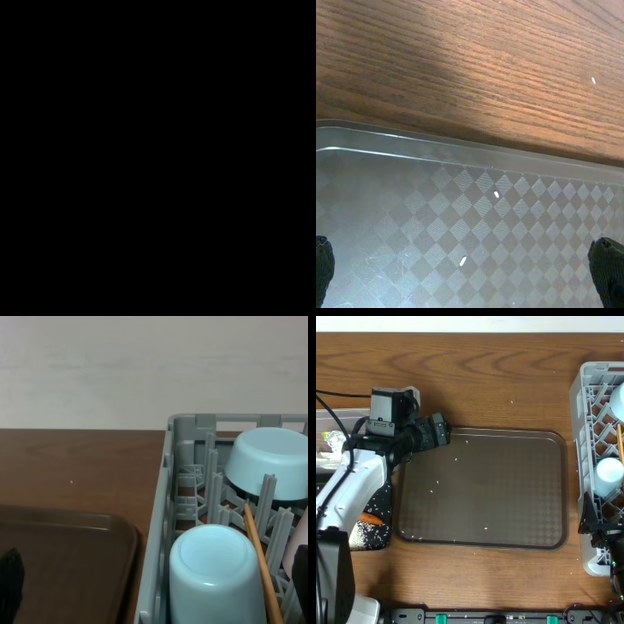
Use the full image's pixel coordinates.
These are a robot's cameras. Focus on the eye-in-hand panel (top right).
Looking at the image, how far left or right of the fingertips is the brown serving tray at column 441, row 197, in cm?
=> 1.3 centimeters to the left
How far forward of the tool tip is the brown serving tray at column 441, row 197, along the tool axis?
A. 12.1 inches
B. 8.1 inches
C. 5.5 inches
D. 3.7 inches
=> D
